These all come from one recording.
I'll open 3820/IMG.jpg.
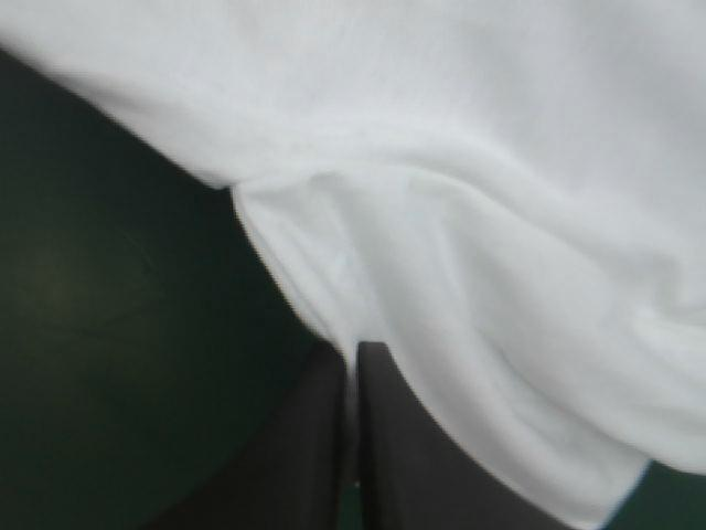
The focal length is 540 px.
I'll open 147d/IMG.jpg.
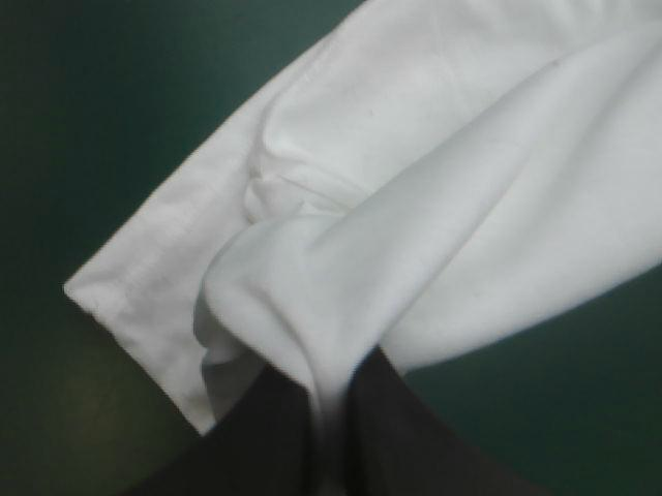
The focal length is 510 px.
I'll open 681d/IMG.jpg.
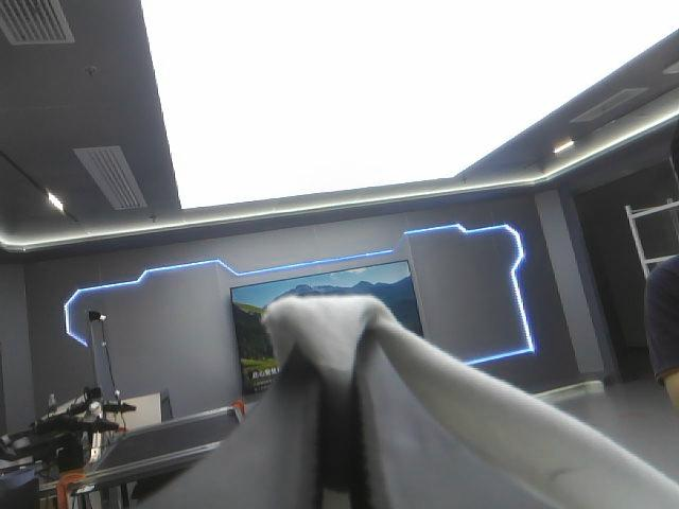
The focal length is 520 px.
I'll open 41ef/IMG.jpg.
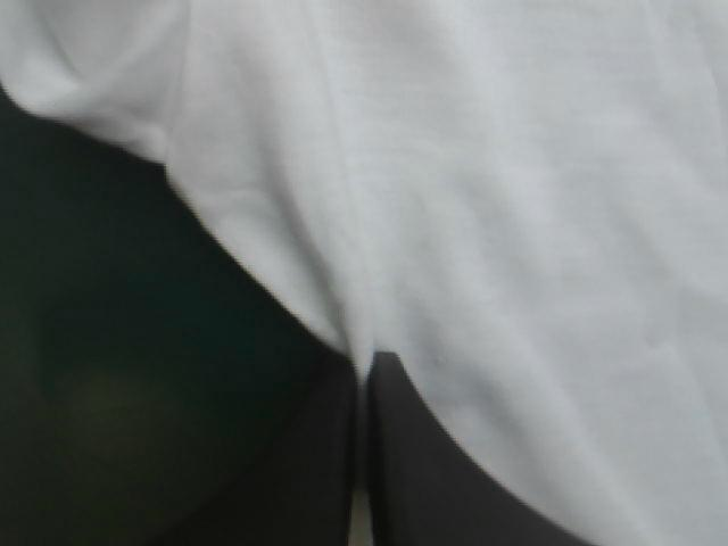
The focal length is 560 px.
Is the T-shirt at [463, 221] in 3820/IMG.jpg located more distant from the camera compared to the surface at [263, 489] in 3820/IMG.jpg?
yes
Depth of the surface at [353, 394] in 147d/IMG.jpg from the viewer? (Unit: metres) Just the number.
0.086
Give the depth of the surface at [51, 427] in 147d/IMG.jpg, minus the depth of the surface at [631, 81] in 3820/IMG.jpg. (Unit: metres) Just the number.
0.057
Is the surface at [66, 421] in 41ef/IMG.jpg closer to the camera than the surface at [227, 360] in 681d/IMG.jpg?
yes
